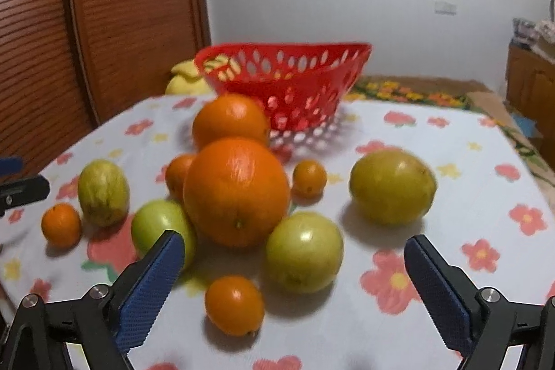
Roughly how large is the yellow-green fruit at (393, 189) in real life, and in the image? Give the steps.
True size ≈ 5.7 cm
Endpoints: (393, 149), (393, 225)
Apparent size = 225 - 149 = 76 px
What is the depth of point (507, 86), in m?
1.698
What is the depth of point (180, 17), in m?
1.115
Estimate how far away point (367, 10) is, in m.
1.859
